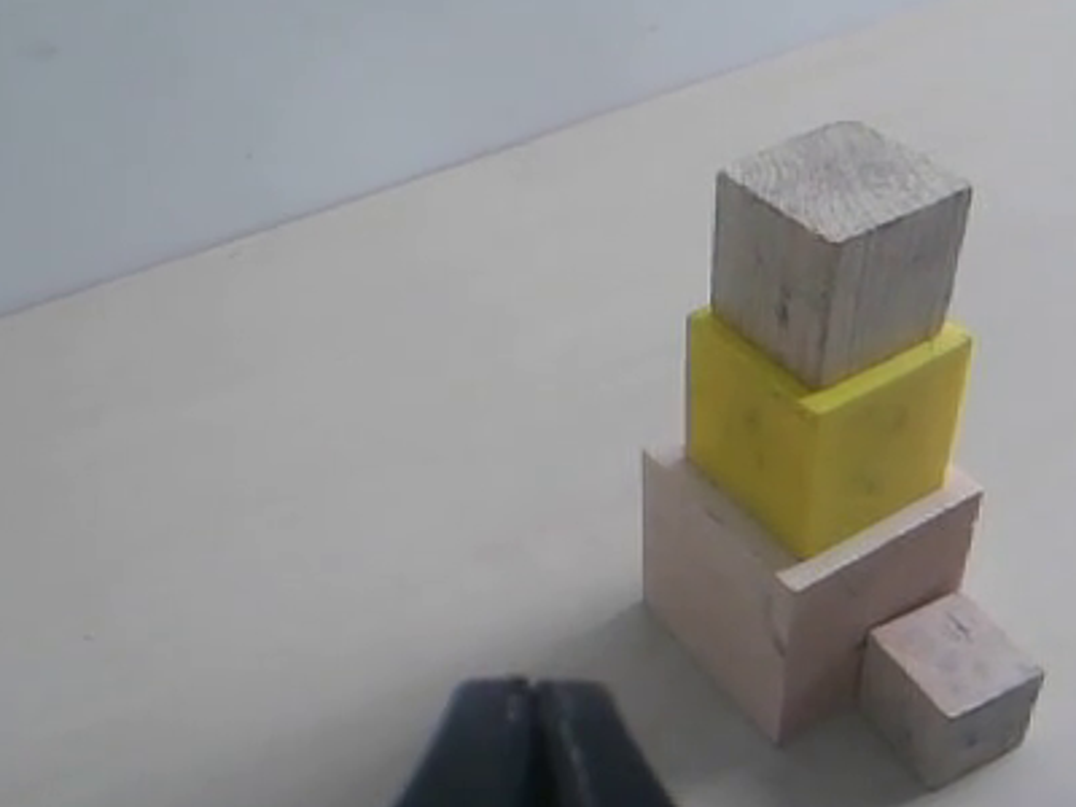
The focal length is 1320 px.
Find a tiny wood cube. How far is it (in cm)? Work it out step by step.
Location: (950, 689)
Edges: (892, 622), (1004, 753)
Apparent span = √((1004 − 892)² + (753 − 622)²) = 172 px
Real span ≈ 5.2 cm
Depth = focal length × real span ÷ apparent span = 1320 × 5.2 ÷ 172 = 39.9 cm
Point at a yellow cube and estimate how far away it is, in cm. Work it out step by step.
Location: (819, 461)
Edges: (686, 430), (949, 445)
Apparent span = √((949 − 686)² + (445 − 430)²) = 263 px
Real span ≈ 7.5 cm
Depth = focal length × real span ÷ apparent span = 1320 × 7.5 ÷ 263 = 37.6 cm
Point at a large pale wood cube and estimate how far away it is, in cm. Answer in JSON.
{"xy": [778, 628], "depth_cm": 38.2}
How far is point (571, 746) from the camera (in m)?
0.101
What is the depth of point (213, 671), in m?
0.450
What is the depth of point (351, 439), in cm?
53.3
